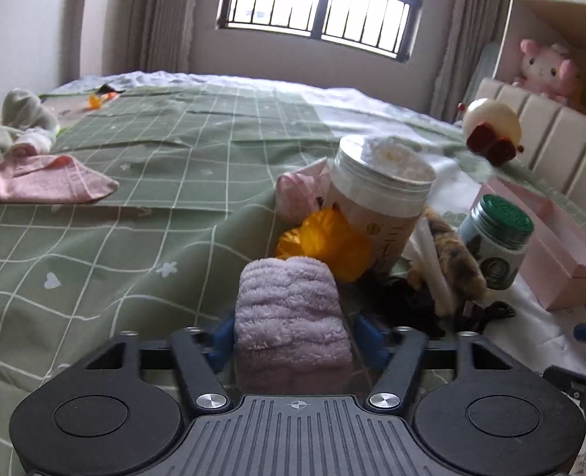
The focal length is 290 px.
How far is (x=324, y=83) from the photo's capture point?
1.84m

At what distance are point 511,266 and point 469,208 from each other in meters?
0.20

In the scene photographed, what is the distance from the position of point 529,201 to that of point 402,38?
6.377ft

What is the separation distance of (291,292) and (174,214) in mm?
153

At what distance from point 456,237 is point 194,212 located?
0.747 ft

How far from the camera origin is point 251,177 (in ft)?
1.04

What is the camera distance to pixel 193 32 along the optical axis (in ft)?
5.07

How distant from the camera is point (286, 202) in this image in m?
0.24

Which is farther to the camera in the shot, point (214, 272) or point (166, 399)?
point (214, 272)

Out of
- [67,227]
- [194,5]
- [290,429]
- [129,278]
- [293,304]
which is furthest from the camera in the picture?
[194,5]

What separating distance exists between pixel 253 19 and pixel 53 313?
2.13 m

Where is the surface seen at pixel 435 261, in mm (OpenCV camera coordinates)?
(110, 17, 207)

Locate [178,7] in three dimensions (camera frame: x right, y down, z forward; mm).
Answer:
(-747, -1491, 1349)

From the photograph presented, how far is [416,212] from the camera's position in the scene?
0.604 feet

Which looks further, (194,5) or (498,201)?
(194,5)

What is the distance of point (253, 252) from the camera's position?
21.2cm

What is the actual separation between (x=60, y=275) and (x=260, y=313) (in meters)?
0.15

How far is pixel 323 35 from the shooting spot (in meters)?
1.69

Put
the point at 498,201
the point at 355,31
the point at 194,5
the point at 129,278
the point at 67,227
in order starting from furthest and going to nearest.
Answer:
the point at 355,31 → the point at 194,5 → the point at 498,201 → the point at 67,227 → the point at 129,278

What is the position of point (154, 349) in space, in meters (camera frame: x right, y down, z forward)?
(-0.044, 0.035, 0.081)

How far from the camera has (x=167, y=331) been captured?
0.470ft

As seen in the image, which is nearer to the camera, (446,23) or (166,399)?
(166,399)

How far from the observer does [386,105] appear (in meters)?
1.08
